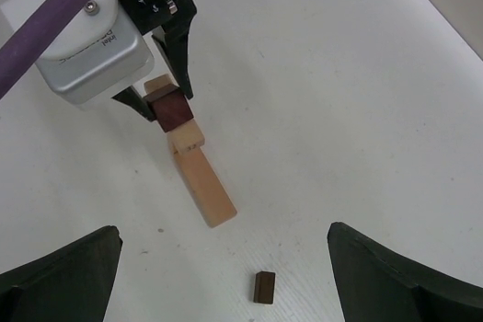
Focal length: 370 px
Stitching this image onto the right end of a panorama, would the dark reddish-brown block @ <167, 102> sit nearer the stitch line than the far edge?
Yes
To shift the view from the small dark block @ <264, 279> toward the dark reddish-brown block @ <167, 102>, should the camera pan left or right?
Left
